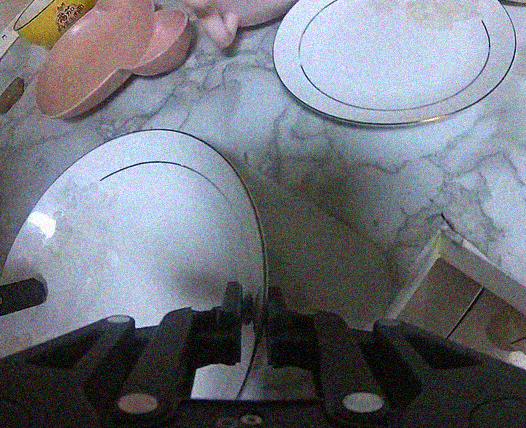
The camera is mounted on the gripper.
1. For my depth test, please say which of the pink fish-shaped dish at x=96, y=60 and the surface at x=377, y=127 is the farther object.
The pink fish-shaped dish at x=96, y=60 lies farther out.
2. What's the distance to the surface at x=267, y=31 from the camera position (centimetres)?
Estimated at 26.9cm.
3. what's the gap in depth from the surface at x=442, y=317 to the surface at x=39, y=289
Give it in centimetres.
Around 4.2cm, I think.
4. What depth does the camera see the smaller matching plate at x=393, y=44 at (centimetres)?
About 21.5cm.
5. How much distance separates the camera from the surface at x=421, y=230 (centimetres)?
The depth is 16.6cm.
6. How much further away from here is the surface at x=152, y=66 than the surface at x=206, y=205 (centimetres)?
9.5cm behind.
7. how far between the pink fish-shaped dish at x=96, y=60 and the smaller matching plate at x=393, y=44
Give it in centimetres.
I get 30.7cm.
